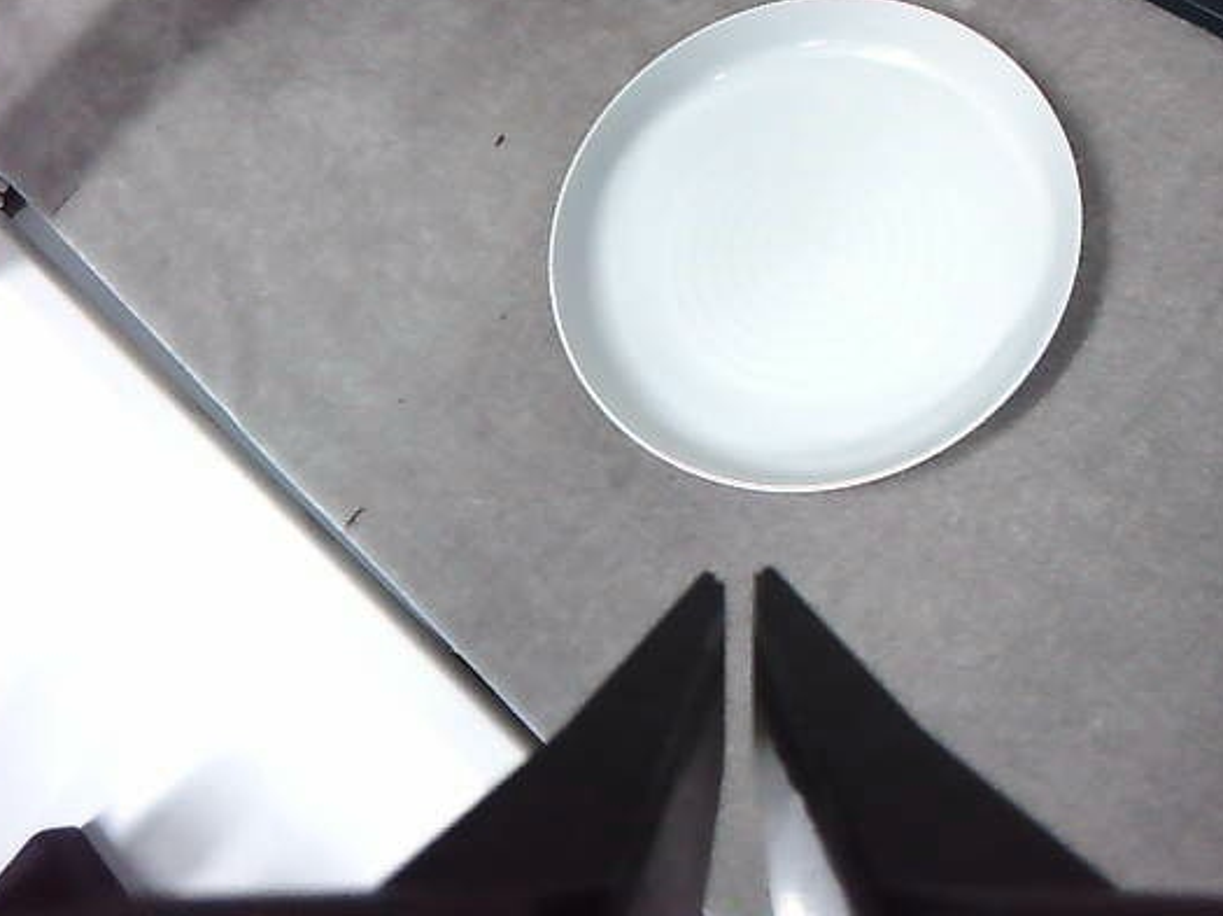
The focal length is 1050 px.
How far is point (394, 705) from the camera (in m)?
0.364
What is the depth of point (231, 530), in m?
0.401
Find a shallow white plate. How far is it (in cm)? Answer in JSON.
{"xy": [816, 229], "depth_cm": 37.7}
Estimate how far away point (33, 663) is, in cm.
40.3
